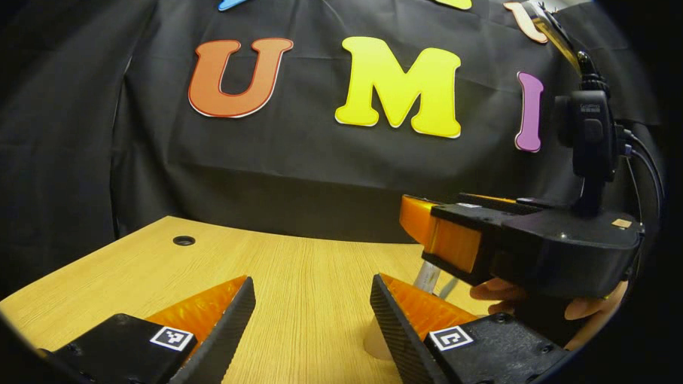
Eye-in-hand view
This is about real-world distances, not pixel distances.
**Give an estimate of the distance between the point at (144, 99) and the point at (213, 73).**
22 cm

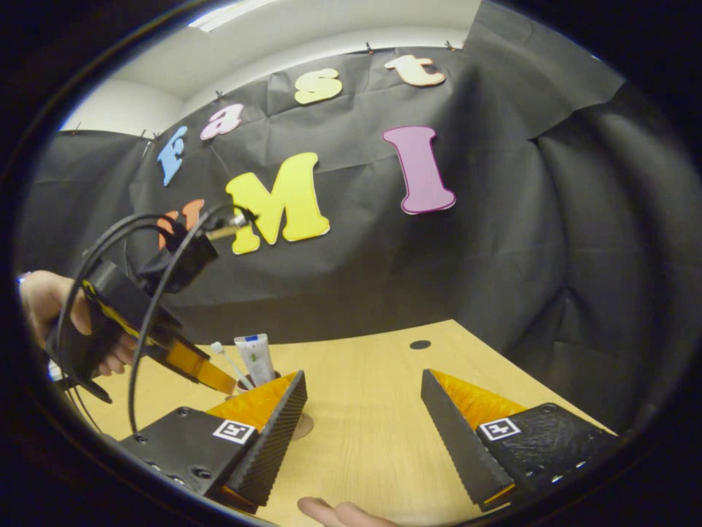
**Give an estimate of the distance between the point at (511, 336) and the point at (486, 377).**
34 cm

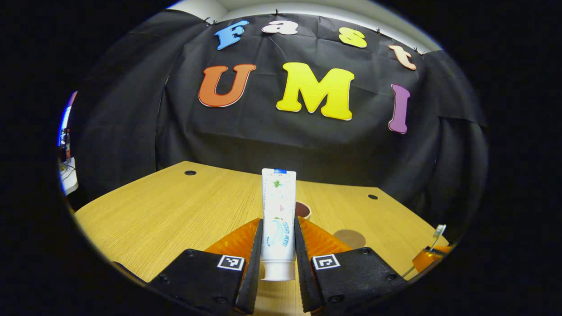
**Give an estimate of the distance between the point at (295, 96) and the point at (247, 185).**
45 cm

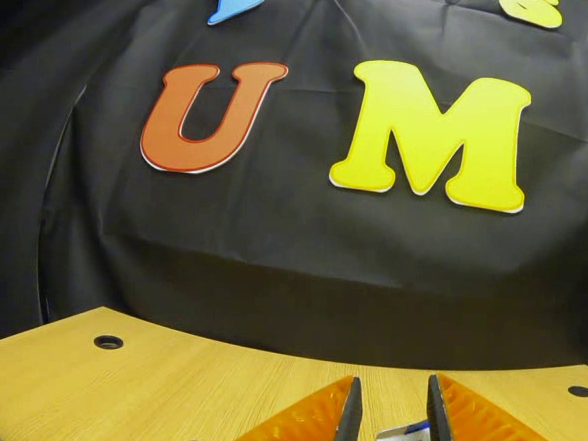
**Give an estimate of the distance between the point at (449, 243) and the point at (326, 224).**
20 cm

